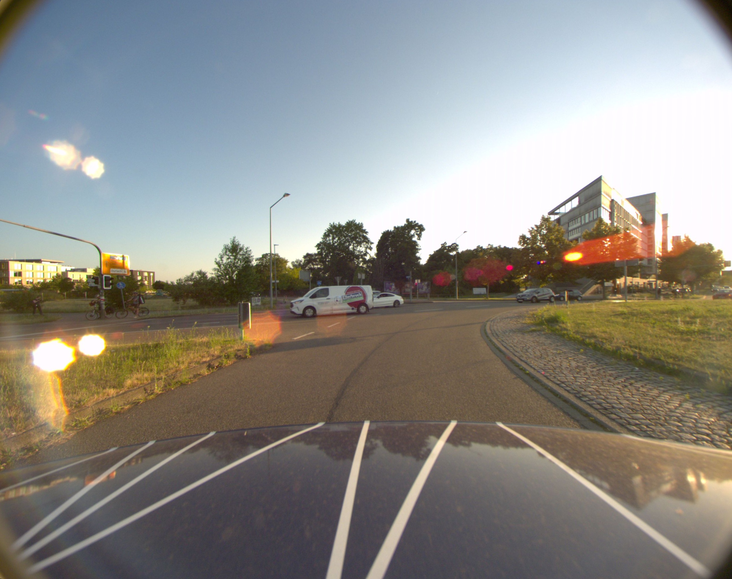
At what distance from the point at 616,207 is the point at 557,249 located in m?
55.2

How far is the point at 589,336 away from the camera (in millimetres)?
7035

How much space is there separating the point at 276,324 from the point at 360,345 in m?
7.35

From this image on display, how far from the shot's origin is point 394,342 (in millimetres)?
8031

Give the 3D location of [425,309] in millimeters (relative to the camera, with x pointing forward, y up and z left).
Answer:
(20366, -1367, -4607)

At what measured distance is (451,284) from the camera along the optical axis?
64.3m

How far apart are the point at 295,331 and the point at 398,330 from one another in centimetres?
432

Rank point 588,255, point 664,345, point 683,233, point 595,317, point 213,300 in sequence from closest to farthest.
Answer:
point 664,345
point 595,317
point 213,300
point 588,255
point 683,233

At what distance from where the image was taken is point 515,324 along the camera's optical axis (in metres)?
10.4

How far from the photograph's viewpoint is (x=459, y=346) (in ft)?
23.7

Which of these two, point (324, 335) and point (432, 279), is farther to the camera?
point (432, 279)

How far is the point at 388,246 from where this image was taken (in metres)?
53.6

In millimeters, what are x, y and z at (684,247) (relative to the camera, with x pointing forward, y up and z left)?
(49976, 8733, -61645)

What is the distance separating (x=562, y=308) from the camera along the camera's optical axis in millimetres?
15467

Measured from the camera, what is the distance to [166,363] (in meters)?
5.40

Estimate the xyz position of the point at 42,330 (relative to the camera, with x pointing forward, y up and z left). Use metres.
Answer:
(13.49, -2.01, 17.07)

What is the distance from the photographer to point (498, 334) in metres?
8.53

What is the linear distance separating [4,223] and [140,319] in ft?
25.4

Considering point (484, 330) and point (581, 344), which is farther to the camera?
point (484, 330)

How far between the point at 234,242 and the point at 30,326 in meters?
16.2

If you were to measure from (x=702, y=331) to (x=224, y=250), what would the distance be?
34090 millimetres

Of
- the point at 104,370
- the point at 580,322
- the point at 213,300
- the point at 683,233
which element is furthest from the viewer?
the point at 683,233
